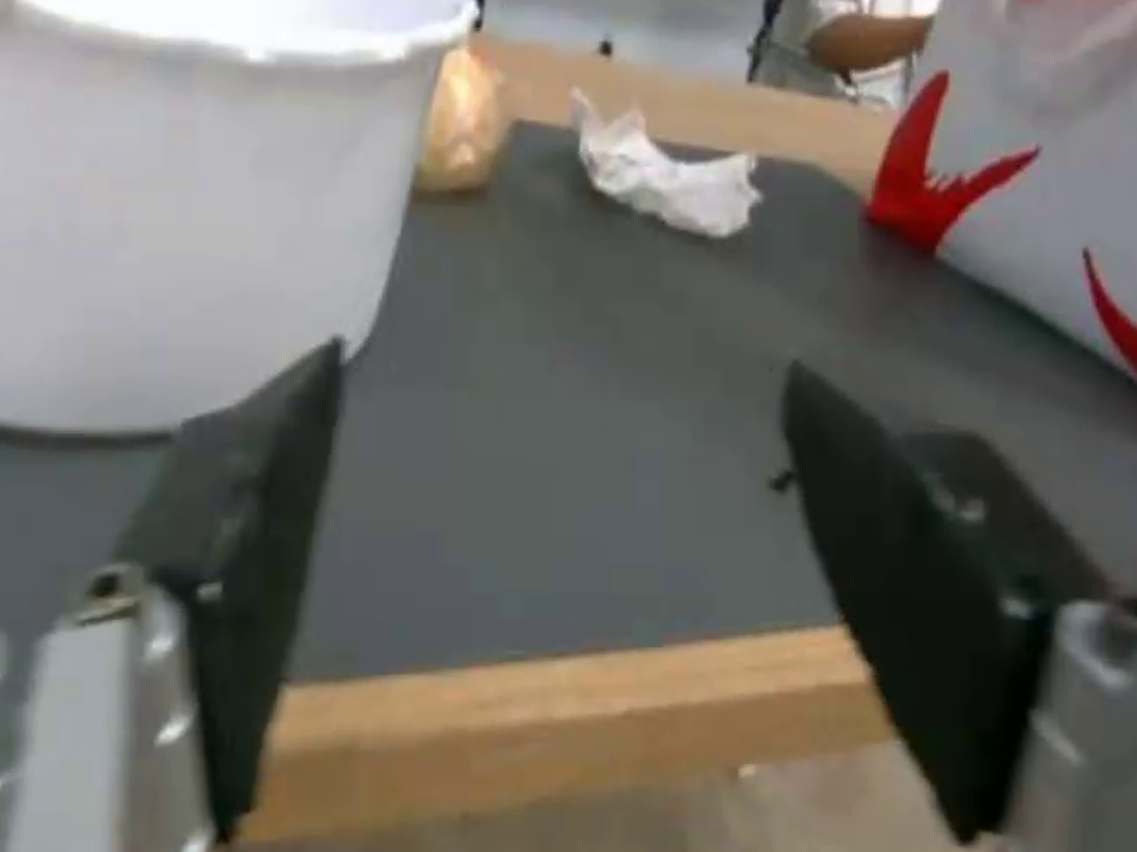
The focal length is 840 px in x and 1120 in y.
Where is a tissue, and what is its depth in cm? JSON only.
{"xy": [706, 200], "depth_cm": 45.6}
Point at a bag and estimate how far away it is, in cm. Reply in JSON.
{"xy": [1108, 143], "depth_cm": 40.8}
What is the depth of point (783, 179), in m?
0.60
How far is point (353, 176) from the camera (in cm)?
24.3
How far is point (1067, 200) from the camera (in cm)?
43.3
